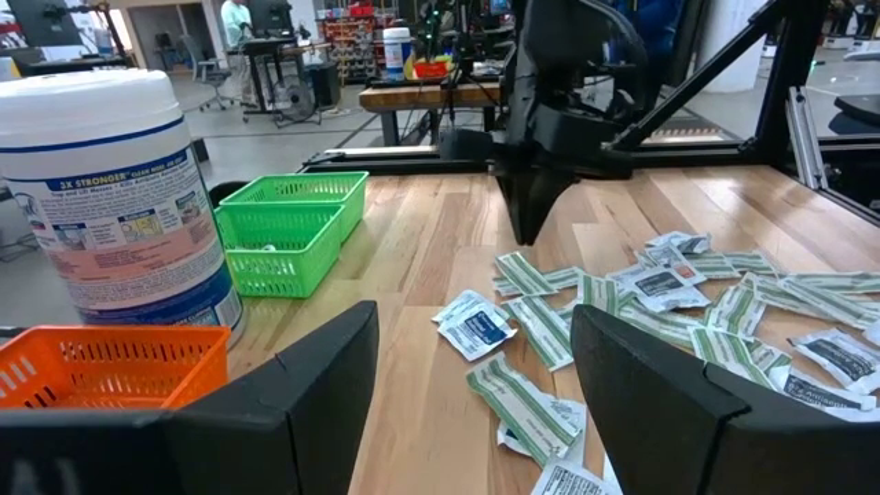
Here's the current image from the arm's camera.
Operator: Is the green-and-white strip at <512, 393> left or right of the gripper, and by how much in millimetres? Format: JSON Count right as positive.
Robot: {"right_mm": 36}
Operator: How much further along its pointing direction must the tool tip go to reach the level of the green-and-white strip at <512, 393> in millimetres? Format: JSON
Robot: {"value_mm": 156}
